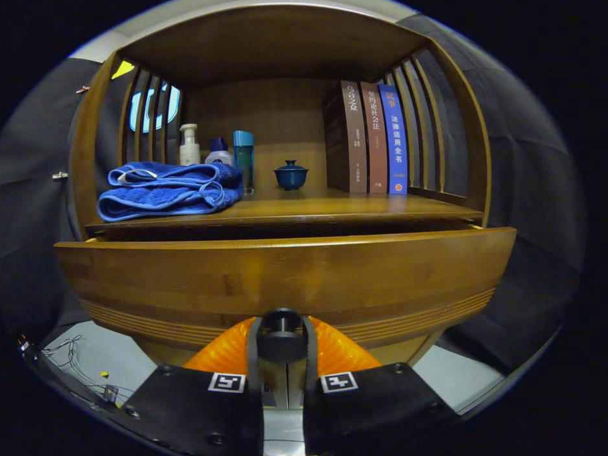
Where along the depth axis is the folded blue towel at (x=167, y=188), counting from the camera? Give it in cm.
Approx. 19.7 centimetres.
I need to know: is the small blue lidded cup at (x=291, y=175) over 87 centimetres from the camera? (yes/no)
No.
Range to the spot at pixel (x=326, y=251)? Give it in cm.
Approx. 13.0 centimetres.
